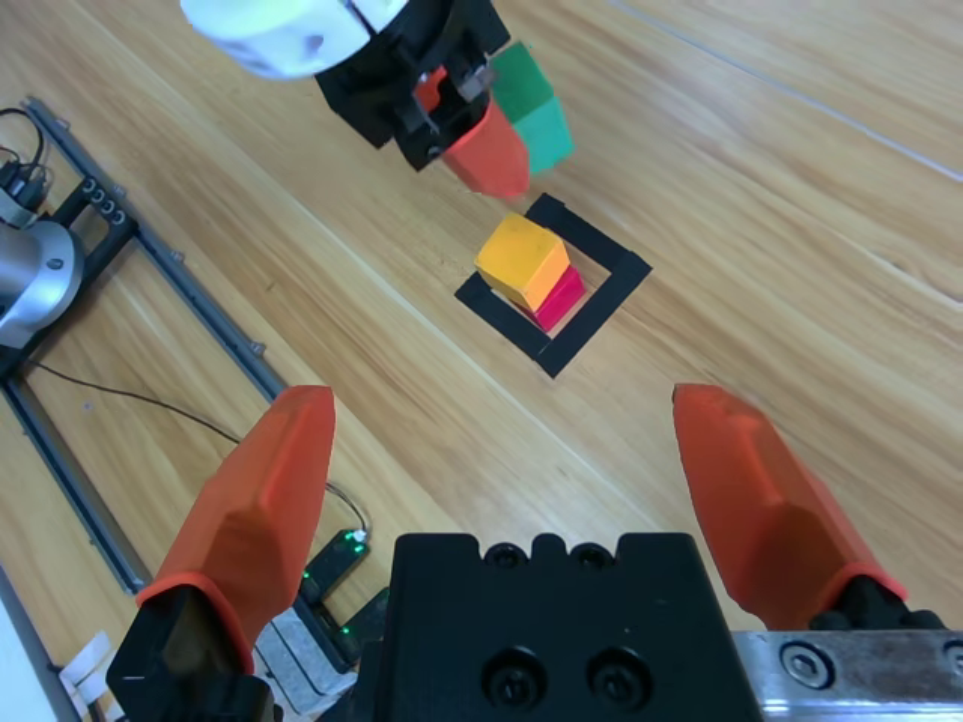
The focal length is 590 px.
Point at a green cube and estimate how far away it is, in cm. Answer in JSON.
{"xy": [522, 91], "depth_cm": 25.5}
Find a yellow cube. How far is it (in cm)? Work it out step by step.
Location: (522, 259)
Edges: (491, 238), (556, 284)
Size in the image = √((556 - 491)² + (284 - 238)²) = 80 px
Physical size ≈ 4.9 cm
Depth = focal length × physical size / size in the image = 590 × 4.9 / 80 = 36.1 cm
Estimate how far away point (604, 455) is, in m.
0.387
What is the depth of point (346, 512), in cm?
43.2
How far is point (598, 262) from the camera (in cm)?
41.7
